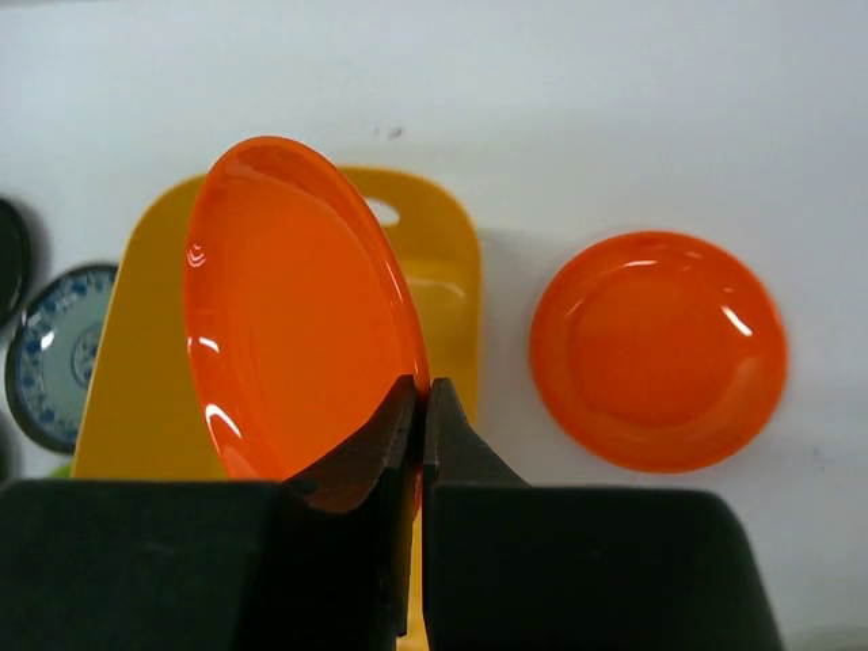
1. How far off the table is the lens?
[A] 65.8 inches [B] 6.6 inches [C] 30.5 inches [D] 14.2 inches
D
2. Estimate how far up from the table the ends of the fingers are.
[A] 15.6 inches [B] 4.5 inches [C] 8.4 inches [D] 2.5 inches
C
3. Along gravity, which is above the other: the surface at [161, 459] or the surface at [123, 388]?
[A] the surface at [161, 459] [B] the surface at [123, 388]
B
